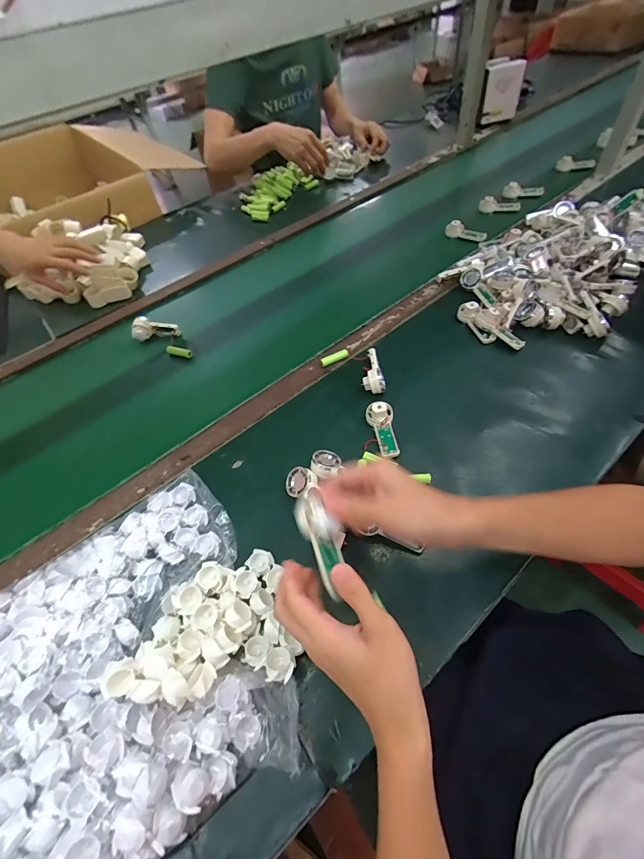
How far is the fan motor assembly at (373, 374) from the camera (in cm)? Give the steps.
Endpoints: (368, 349), (382, 394)
Real size ≈ 7.6 cm
Apparent size = √((382 − 368)² + (394 − 349)²) = 47 px
Focal length ≈ 370 px
Distance from the camera = focal length × real size ÷ apparent size = 370 × 7.6 ÷ 47 = 59.8 cm
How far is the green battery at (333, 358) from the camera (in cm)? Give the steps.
Endpoints: (321, 363), (348, 352)
Real size ≈ 5.2 cm
Apparent size = √((348 − 321)² + (363 − 352)²) = 29 px
Distance from the camera = focal length × real size ÷ apparent size = 370 × 5.2 ÷ 29 = 66.3 cm
